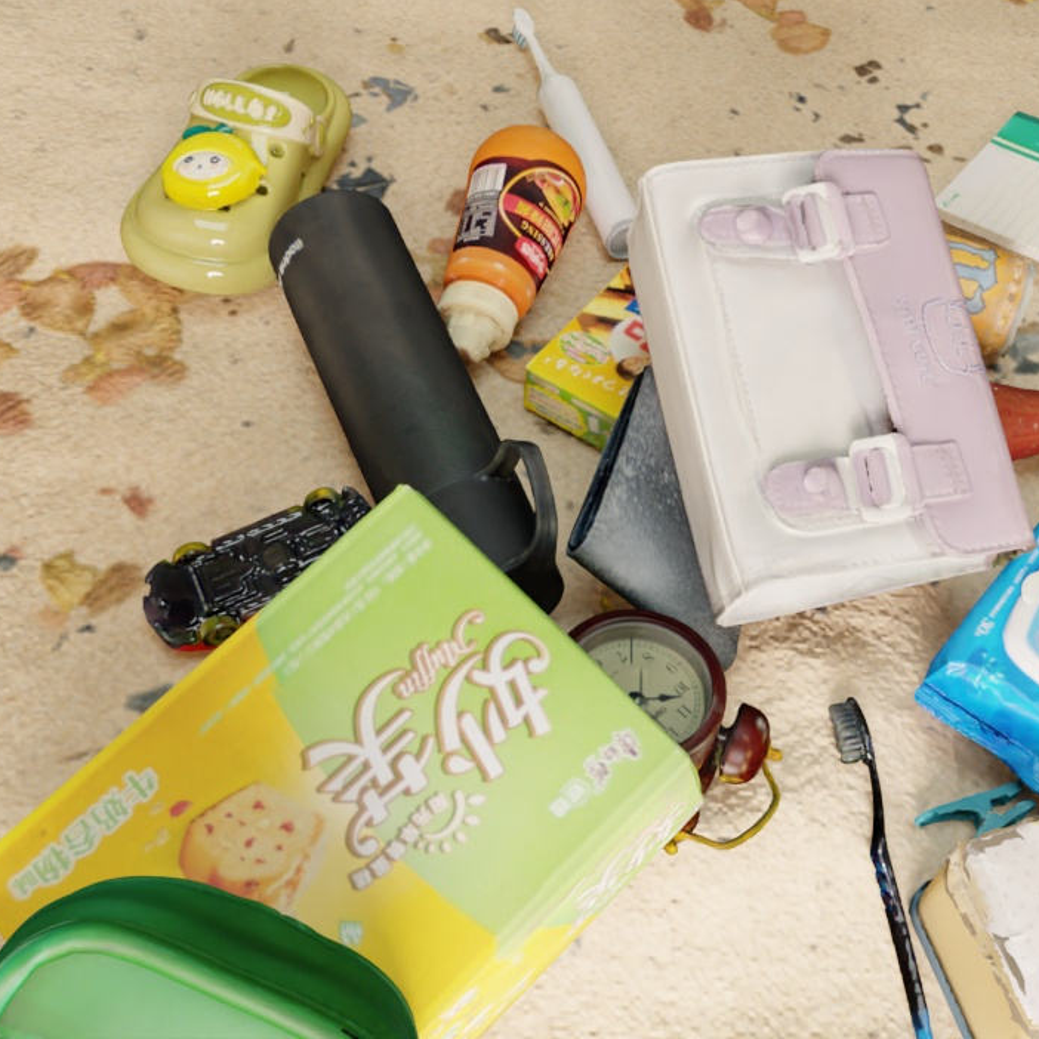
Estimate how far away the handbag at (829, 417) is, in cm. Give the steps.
Edge pixels: (771, 154), (874, 595)
Physical span across the line of sight ≈ 20.3 cm
Apparent span = √((874 − 771)² + (595 − 154)²) = 453 px
Focal length ≈ 1360 px
Distance = focal length × physical span / apparent span = 1360 × 20.3 / 453 = 60.9 cm
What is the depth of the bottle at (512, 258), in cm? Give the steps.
Edge pixels: (537, 125), (478, 363)
Physical span across the line of sight ≈ 13.1 cm
Apparent span = √((537 − 478)² + (363 − 125)²) = 245 px
Distance = focal length × physical span / apparent span = 1360 × 13.1 / 245 = 72.7 cm
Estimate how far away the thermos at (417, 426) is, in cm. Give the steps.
Edge pixels: (291, 207), (548, 613)
Physical span across the line of sight ≈ 22.7 cm
Apparent span = √((548 − 291)² + (613 − 207)²) = 481 px
Distance = focal length × physical span / apparent span = 1360 × 22.7 / 481 = 64.2 cm
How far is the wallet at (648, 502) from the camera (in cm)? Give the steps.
Edge pixels: (634, 380), (731, 668)
Physical span across the line of sight ≈ 14.2 cm
Apparent span = √((731 − 634)² + (668 − 380)²) = 304 px
Distance = focal length × physical span / apparent span = 1360 × 14.2 / 304 = 63.5 cm
